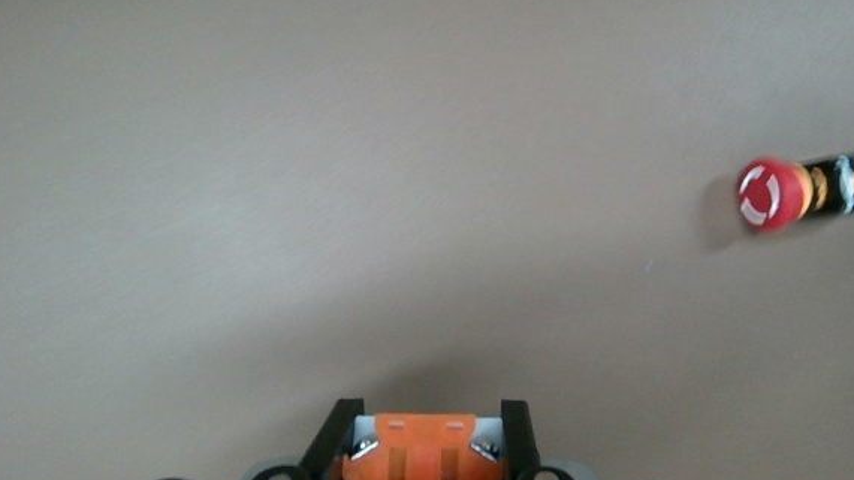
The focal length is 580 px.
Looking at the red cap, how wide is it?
About 3.5 cm.
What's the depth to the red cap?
That's 29.2 cm.
